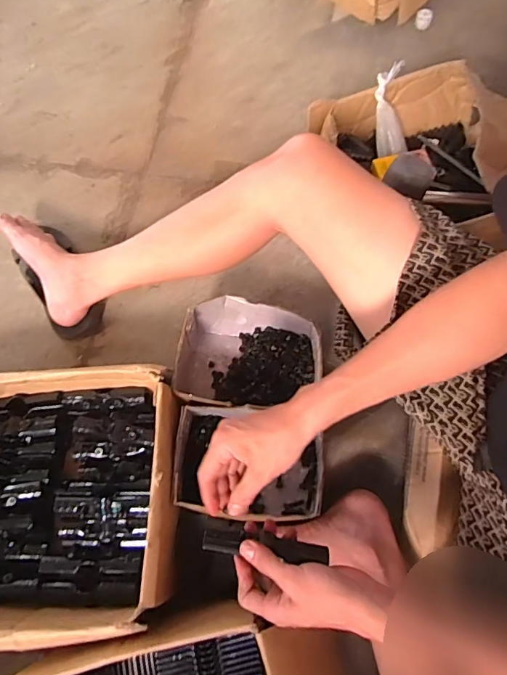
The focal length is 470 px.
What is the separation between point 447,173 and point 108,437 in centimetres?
68.1

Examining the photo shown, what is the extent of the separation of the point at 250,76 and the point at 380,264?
66.8cm

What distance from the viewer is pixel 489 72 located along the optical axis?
3.222 ft

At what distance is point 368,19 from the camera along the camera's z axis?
40.63 inches

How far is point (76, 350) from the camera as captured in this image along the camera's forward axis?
0.779m

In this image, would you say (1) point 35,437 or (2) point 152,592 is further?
(1) point 35,437

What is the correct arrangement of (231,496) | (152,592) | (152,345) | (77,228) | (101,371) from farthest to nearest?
(77,228)
(152,345)
(101,371)
(152,592)
(231,496)

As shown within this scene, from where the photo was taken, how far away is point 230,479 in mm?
502

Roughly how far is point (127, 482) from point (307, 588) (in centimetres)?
30.2

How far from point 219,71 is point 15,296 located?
25.22 inches

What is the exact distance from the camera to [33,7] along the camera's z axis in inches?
43.53

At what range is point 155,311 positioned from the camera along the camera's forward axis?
0.798 metres

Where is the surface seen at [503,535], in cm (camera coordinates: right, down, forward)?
(24.4, 19.5, 46.9)

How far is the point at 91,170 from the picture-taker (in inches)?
36.06

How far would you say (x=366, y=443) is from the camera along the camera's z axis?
71.2cm

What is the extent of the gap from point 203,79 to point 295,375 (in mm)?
709

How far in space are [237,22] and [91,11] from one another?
0.351 metres

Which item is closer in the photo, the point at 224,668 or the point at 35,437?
the point at 224,668

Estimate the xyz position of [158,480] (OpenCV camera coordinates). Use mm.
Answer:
(-119, 177, 575)

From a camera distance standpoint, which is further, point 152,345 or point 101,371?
point 152,345

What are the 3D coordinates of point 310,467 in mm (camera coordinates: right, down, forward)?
(83, 193, 695)

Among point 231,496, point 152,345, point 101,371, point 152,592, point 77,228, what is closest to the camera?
point 231,496

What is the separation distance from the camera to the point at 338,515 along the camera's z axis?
601 mm
